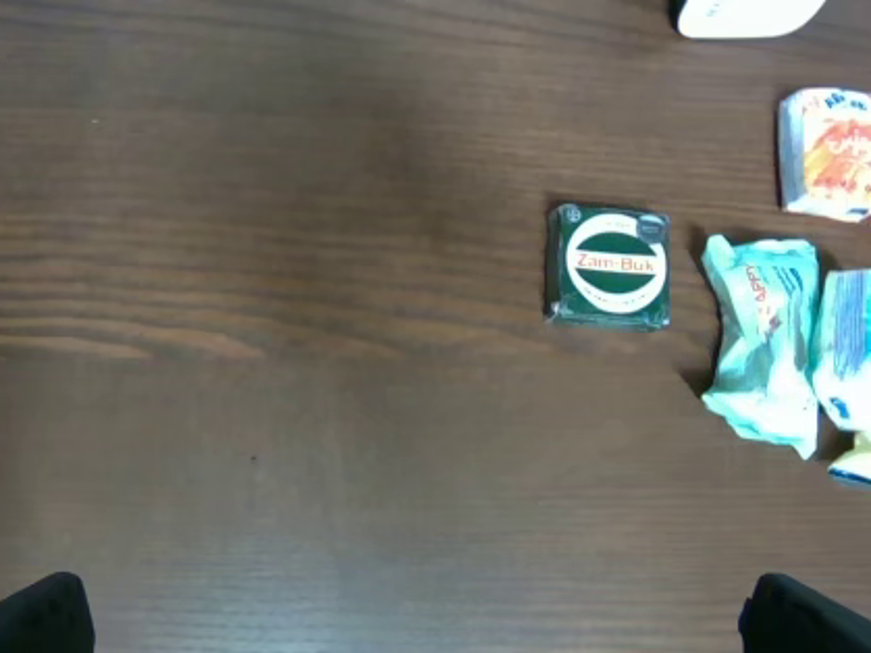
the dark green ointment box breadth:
6.6 cm
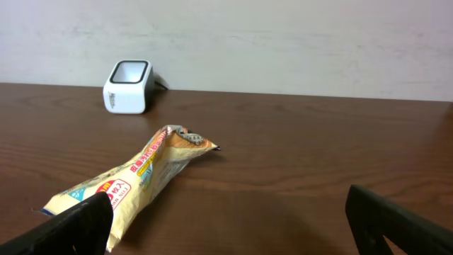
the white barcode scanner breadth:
10.1 cm
